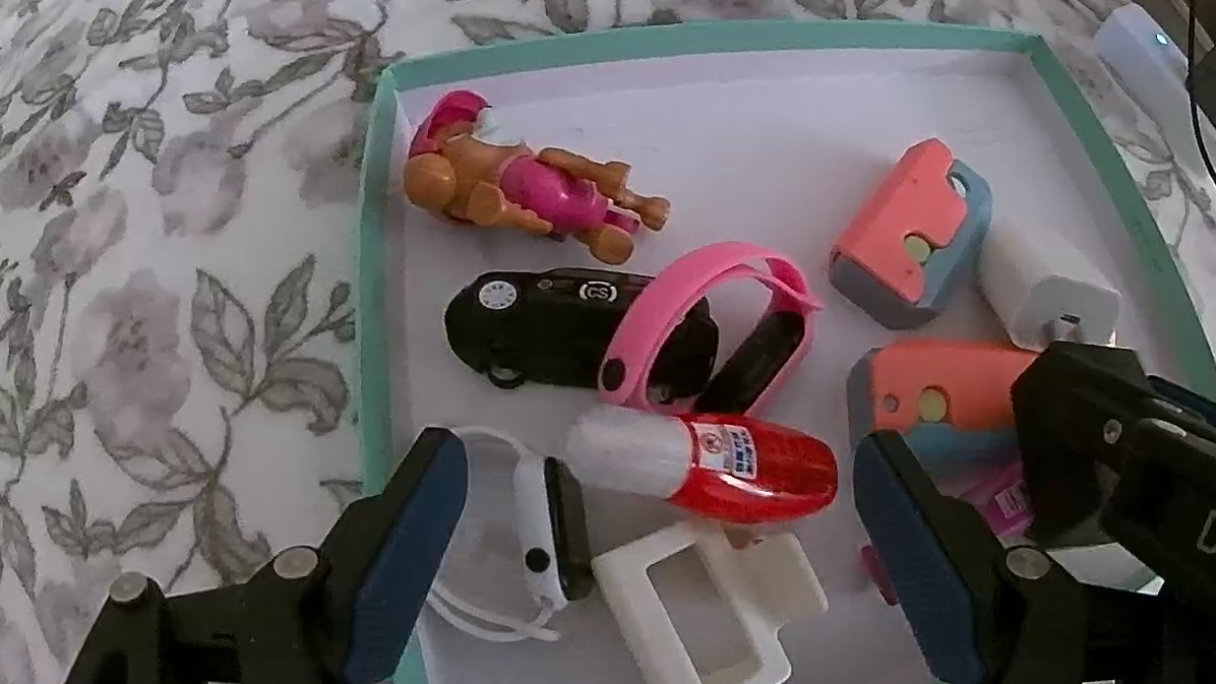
1. Is the small red bottle farther from the camera than the tray near <769, 128>? Answer farther if so, closer if not. Return JSON.
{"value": "closer"}
2. From this view, does the white cap near <627, 449> appear wider than 0.0074m? Return JSON.
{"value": true}
3. To reach the white cap near <627, 449>, which is stationary, would the tray near <769, 128> move closer to the camera or farther from the camera? Return JSON.
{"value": "closer"}
4. From the small red bottle, which vertical direction in the image leads to the tray near <769, 128>? Say up or down. Return JSON.
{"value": "up"}
5. in the picture, is the white cap near <627, 449> down or up relative to the tray near <769, 128>? Return JSON.
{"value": "down"}
